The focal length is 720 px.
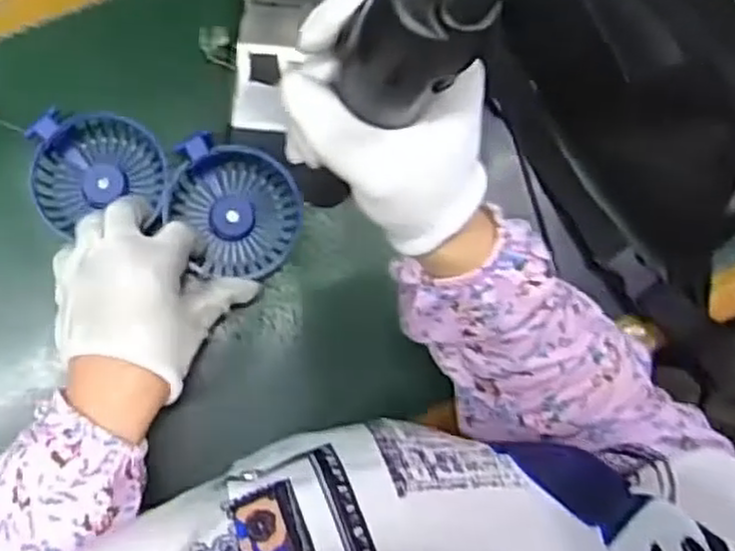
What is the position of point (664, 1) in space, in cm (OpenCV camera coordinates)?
(18.6, -17.8, 49.8)

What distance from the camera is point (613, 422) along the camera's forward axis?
415 millimetres

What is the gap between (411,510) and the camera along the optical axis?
12.21 inches

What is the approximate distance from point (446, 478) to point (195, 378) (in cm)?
22.5

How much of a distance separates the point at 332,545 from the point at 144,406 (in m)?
0.15

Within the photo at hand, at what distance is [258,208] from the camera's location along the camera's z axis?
0.50 m

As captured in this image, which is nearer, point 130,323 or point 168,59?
point 130,323

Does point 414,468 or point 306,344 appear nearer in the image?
point 414,468

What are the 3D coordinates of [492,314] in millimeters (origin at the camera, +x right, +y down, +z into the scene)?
(55, 17, 362)

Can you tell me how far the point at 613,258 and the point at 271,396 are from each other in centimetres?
25.5

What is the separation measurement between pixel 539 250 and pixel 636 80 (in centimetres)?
21.3

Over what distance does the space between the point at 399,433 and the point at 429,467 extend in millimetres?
28

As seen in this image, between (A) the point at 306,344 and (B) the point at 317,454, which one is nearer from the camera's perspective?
(B) the point at 317,454

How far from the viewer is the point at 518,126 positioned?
546mm

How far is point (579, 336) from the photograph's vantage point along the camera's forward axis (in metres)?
0.40

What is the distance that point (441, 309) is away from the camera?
382mm

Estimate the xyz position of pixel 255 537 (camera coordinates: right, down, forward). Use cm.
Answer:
(-5.0, 11.2, 31.8)

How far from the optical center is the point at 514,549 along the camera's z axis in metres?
0.30

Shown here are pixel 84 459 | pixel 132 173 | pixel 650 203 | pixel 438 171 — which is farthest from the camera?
pixel 650 203

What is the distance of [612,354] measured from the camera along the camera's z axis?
411 millimetres

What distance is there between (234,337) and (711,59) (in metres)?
0.35

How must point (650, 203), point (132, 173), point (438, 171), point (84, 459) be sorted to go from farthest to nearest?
point (650, 203), point (132, 173), point (84, 459), point (438, 171)

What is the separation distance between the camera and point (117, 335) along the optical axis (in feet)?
1.32
